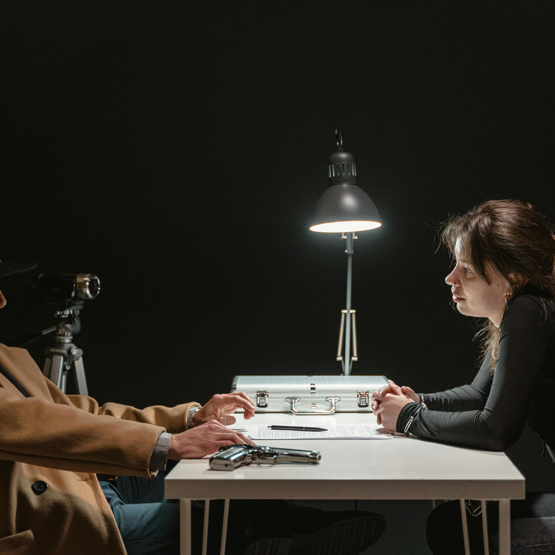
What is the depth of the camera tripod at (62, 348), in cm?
238.5
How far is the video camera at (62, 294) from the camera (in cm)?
234.0
